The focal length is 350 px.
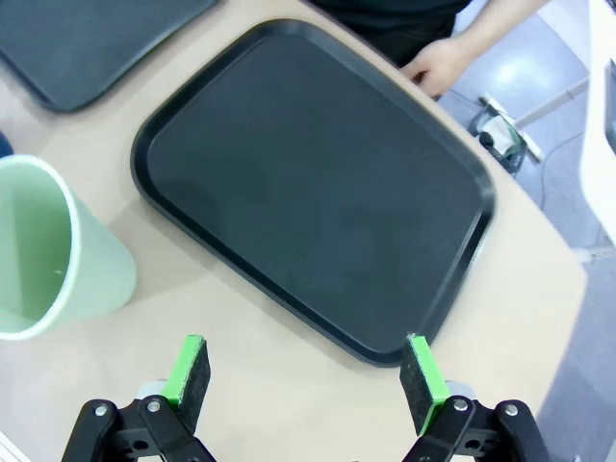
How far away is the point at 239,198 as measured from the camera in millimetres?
305

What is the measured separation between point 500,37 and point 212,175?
16.03 inches

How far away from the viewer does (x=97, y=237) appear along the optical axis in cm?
16.2

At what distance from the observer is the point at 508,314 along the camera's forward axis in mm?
361

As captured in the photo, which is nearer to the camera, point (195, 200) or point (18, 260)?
point (18, 260)

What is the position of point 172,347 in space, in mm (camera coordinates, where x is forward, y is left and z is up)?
(274, 118, -94)

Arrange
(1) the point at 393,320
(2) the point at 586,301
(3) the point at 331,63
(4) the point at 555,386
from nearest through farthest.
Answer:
(1) the point at 393,320
(3) the point at 331,63
(4) the point at 555,386
(2) the point at 586,301

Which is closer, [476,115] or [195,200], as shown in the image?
[195,200]

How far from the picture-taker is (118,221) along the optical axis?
278mm

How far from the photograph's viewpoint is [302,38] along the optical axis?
0.35 meters

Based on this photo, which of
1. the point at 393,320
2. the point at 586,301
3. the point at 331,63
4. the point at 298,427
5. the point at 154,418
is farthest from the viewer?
the point at 586,301

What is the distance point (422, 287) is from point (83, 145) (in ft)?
1.20

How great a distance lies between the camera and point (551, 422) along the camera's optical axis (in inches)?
53.18

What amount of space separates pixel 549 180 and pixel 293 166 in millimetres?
1850

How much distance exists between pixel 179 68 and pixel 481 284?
15.89 inches

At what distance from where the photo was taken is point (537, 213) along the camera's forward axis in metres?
0.40

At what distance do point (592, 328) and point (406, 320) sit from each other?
203.8 cm

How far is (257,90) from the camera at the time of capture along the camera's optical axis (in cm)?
32.6

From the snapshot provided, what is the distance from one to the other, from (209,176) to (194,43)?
6.33 inches

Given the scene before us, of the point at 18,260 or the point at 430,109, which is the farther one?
the point at 430,109

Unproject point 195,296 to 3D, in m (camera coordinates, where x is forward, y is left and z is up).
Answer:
(0.286, 0.098, -0.050)

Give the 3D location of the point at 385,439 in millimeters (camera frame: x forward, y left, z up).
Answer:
(303, -77, -202)

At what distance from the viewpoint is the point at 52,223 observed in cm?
19.2
